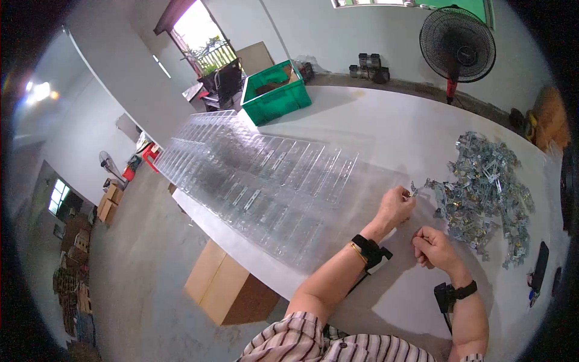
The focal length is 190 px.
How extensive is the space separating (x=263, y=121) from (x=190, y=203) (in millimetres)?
541

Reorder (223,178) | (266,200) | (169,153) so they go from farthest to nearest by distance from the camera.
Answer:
1. (169,153)
2. (223,178)
3. (266,200)

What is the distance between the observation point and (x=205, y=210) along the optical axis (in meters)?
0.737

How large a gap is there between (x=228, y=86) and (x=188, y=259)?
2284 millimetres

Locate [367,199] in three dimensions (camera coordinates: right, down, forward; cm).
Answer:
(20.8, 3.2, 48.7)

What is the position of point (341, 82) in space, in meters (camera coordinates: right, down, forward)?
(0.711, -1.542, 2.348)

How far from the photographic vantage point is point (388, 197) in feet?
1.253

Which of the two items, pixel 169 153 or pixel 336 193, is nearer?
pixel 336 193

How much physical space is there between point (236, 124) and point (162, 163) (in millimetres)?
398

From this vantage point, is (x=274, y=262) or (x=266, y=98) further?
(x=266, y=98)

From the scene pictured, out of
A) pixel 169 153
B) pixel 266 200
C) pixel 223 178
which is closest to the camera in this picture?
pixel 266 200

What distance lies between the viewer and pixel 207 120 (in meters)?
0.709

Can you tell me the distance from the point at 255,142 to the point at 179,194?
1.820 ft

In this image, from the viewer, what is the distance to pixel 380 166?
51.5cm

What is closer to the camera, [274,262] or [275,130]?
[274,262]

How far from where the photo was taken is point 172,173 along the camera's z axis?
2.008 feet

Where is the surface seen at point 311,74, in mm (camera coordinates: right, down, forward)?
(283, -1759, 2492)

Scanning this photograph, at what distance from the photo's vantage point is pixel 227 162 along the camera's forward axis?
2.182 ft

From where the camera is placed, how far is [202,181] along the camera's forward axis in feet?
1.999

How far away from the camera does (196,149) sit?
0.623 m

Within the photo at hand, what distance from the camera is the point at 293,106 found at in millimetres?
805

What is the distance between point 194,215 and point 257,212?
40.5 cm

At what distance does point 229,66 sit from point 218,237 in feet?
7.356
